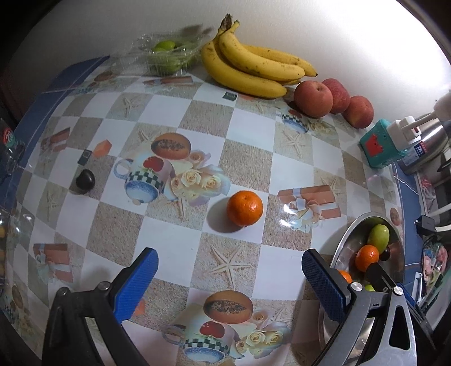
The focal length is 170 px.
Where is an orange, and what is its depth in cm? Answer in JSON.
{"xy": [245, 206], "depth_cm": 16.3}
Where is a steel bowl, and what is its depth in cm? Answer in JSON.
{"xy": [354, 238], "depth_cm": 20.3}
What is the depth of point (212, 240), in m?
0.18
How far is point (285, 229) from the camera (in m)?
0.20
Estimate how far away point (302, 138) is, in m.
0.24
